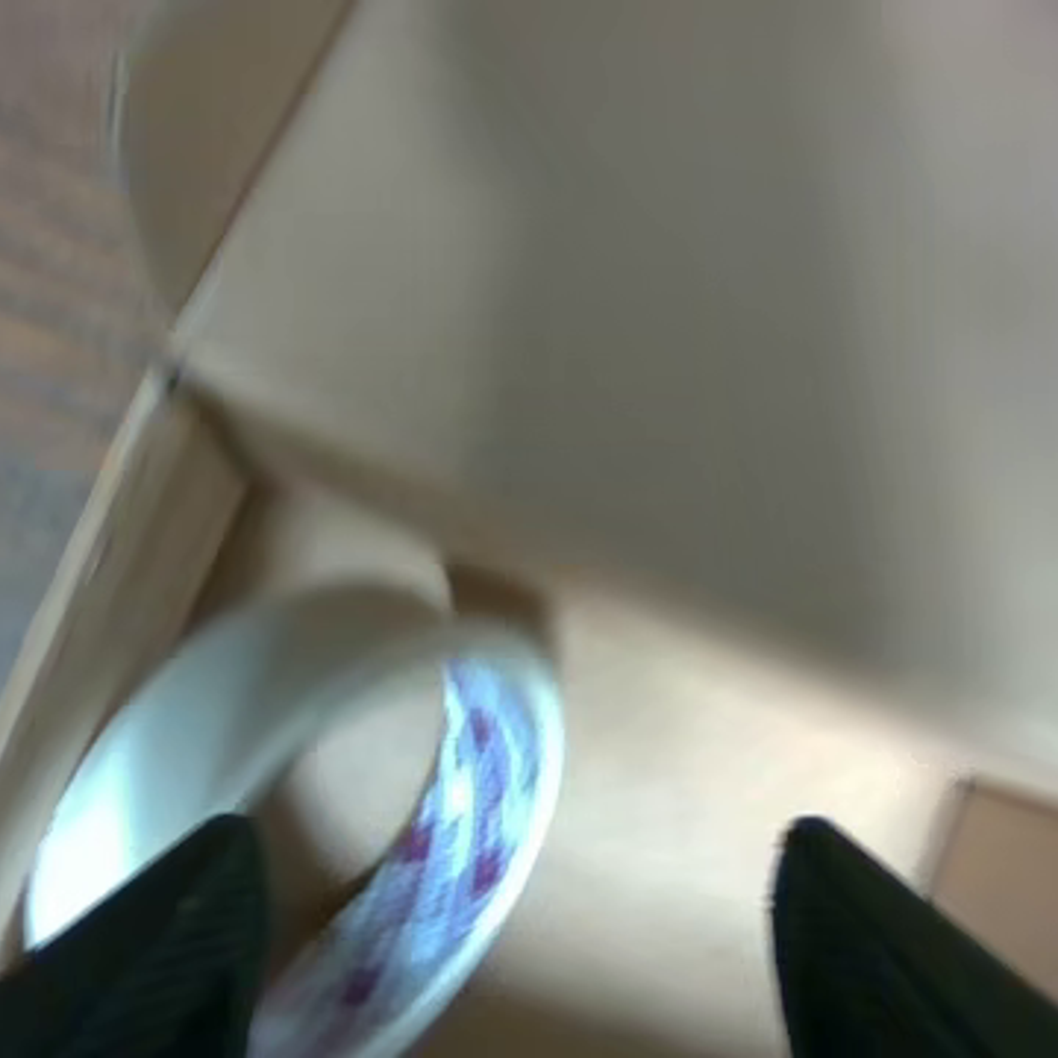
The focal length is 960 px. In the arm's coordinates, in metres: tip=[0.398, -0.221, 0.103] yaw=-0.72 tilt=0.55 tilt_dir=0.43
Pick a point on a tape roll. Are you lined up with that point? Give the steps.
Tape roll: at (436, 883)
Where the gripper would land: (380, 708)
Offset right in the image ≈ 0.011 m
Offset up in the image ≈ -0.035 m
Image right, in the arm's axes = (cos(yaw), sin(yaw)) = (cos(-0.72), sin(-0.72)) = (0.752, -0.659)
Image up, in the arm's axes = (-sin(yaw), cos(yaw)) = (0.659, 0.752)
Move = offset right · image right + offset up · image up = 0.011 · (0.752, -0.659) + (-0.035) · (0.659, 0.752) = (-0.015, -0.034) m
Goal = tip + move = (0.398, -0.221) + (-0.015, -0.034) = (0.383, -0.255) m
Distance to move = √((-0.015)² + (-0.034)²) = 0.037 m
Lined up (within 0.02 m)? 0.037 ≥ 0.02, so no
